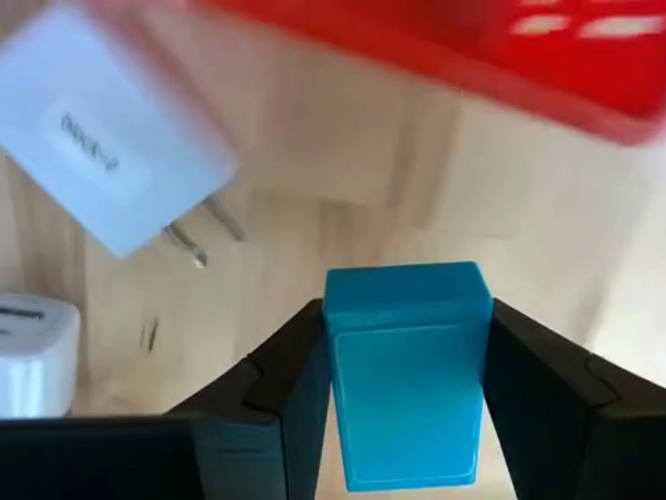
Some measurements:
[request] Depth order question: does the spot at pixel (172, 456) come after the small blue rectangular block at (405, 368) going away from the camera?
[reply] No.
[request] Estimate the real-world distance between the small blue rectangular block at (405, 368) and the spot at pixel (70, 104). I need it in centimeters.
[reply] 9 cm.
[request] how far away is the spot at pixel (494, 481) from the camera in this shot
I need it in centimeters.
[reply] 20 cm.
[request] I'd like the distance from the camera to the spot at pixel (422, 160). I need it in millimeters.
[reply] 137 mm.
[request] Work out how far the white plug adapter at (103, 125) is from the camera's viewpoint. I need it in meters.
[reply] 0.10 m.
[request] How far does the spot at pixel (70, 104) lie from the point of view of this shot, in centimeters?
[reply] 10 cm.
